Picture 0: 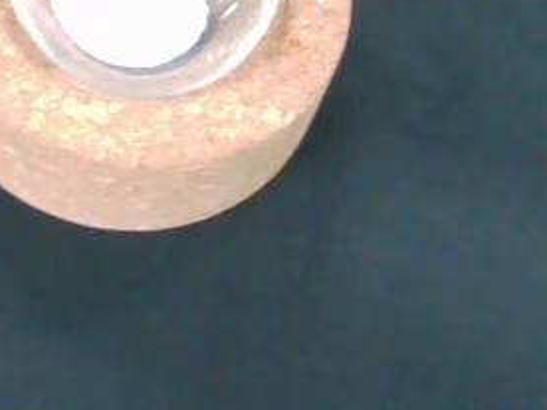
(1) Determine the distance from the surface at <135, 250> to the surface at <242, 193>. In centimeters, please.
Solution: 2.4 cm
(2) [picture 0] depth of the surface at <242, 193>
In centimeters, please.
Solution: 23.4 cm
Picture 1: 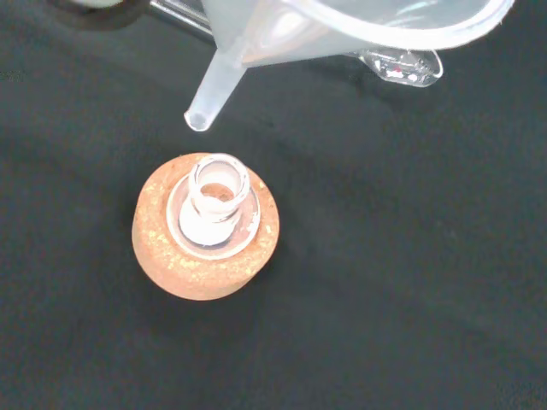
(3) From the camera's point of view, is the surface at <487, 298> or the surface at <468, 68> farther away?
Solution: The surface at <468, 68>
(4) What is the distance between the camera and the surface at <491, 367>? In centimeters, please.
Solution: 34.2 cm
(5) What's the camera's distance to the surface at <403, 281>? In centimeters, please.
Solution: 34.5 cm
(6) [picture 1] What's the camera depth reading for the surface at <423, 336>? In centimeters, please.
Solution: 33.4 cm
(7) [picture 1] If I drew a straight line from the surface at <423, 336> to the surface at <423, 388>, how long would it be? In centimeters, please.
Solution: 3.2 cm
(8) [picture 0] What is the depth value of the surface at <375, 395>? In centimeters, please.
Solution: 22.8 cm
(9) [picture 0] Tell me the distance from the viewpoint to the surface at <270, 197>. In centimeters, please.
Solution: 24.0 cm
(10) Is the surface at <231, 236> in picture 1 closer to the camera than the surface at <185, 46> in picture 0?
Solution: No
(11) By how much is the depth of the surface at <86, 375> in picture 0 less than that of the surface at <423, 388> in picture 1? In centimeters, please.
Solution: 10.1 cm
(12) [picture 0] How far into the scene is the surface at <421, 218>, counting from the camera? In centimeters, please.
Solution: 24.5 cm
